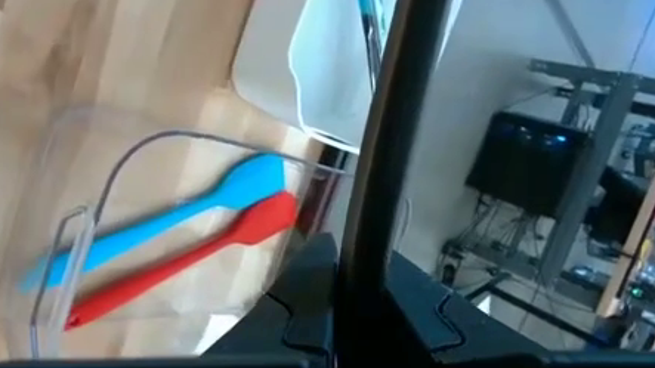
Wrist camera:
The image puts the spot at (396, 306) at a depth of 0.07 metres.
In this image, the depth of the spot at (556, 182) is roughly 2.49 metres.
The spot at (556, 182) and the spot at (89, 195) are 2.56 metres apart.
